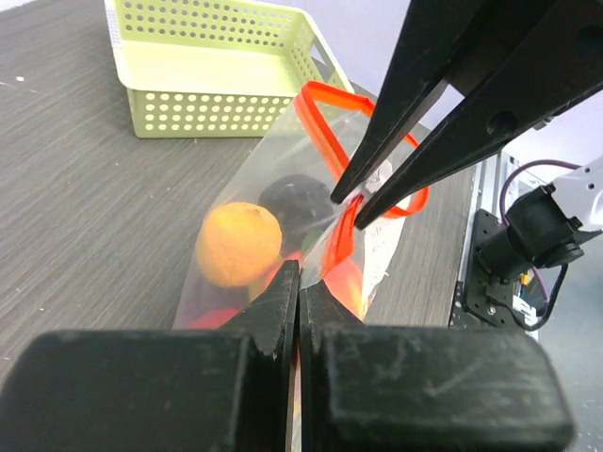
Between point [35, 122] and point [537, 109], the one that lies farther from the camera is point [35, 122].
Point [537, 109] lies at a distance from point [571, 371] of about 524 mm.
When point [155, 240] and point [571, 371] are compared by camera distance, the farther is point [571, 371].
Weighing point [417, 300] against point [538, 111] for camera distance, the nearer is point [538, 111].
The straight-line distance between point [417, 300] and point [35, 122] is 493 mm.
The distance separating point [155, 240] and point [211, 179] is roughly 108 mm.
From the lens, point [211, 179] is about 452 mm away.
